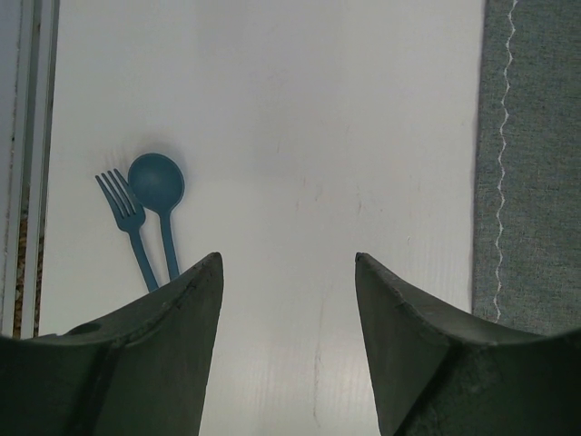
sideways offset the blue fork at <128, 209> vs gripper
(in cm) Left by 13 cm.
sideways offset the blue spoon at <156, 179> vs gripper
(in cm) Left by 10 cm.
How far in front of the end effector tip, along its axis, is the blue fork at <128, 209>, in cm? 10 cm.
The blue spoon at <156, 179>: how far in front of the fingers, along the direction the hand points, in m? 0.11 m.
